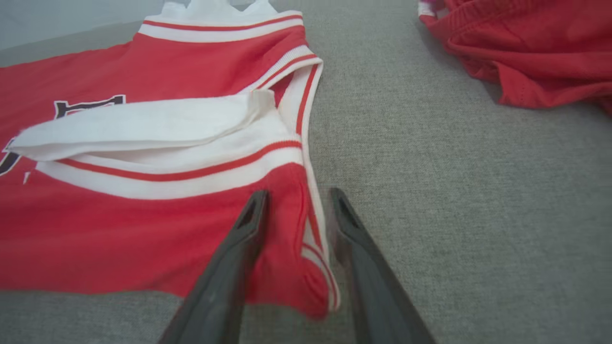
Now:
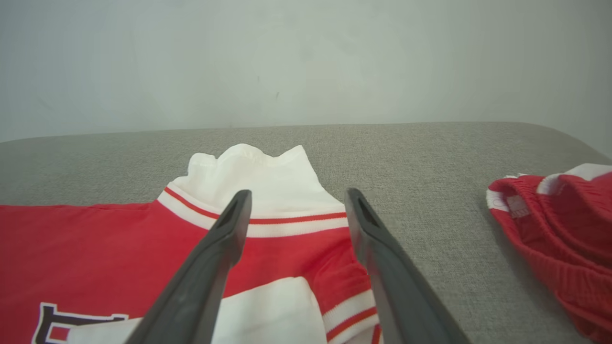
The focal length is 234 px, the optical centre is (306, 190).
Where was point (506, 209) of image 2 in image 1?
[432, 14]
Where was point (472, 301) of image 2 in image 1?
[389, 65]
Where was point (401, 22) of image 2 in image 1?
out of view
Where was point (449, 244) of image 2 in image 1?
[381, 41]
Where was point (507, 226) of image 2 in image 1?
[428, 21]
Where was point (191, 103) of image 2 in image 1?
out of view
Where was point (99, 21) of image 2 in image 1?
out of view
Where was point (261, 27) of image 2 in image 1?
out of view
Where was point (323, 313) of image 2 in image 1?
[271, 68]
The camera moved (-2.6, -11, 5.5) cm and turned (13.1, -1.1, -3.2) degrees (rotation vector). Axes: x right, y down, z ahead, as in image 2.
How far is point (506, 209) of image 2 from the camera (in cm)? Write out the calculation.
Same point in image 1: (432, 14)
Lens distortion: small
Without the rotation = (432, 14) rotated by (-13.1, 1.1, 3.2) degrees = (429, 91)
Disparity in y = 91 - 209 = -118 px
Pixels from centre = 91 - 190 = -99 px
Depth = (focal length · move down - pixels from centre · move ahead) / disparity = (234 · (-11) - (-99) · 5.5) / (-118) = (-2574 - (-544.5)) / (-118) = -2029.5 / (-118) = 17.2 cm
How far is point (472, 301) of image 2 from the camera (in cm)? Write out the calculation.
Same point in image 1: (389, 65)
Lens distortion: small
Without the rotation = (389, 65) rotated by (-13.1, 1.1, 3.2) degrees = (392, 131)
Disparity in y = 131 - 301 = -170 px
Pixels from centre = 131 - 190 = -59 px
Depth = (focal length · move down - pixels from centre · move ahead) / disparity = (234 · (-11) - (-59) · 5.5) / (-170) = (-2574 - (-324.5)) / (-170) = -2249.5 / (-170) = 13.2 cm
